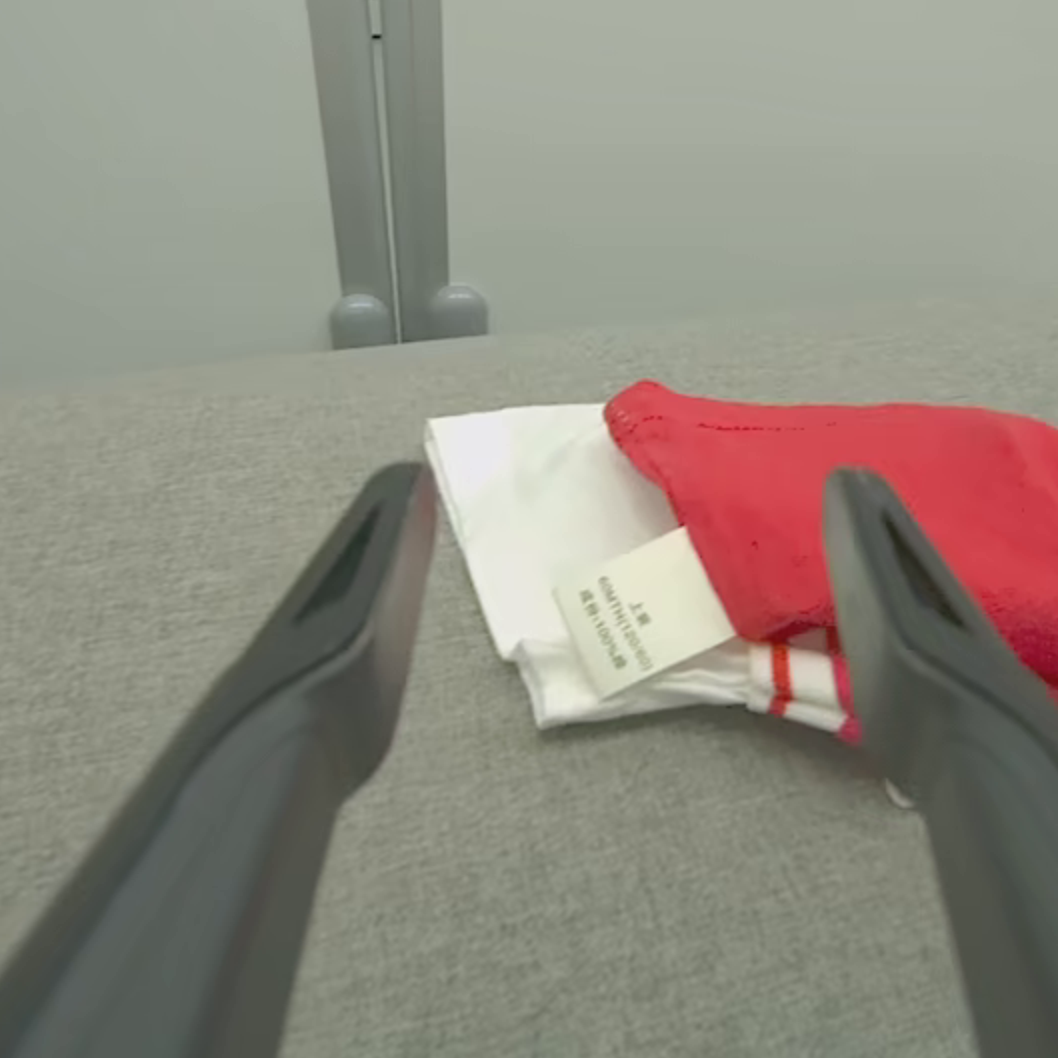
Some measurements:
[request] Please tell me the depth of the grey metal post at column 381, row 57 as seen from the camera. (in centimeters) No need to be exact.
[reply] 57 centimeters
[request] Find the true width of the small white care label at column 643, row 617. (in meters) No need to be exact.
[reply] 0.03 meters
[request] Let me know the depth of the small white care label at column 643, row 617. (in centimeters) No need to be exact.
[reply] 20 centimeters
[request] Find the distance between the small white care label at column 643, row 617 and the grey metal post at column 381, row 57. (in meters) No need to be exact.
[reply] 0.47 meters
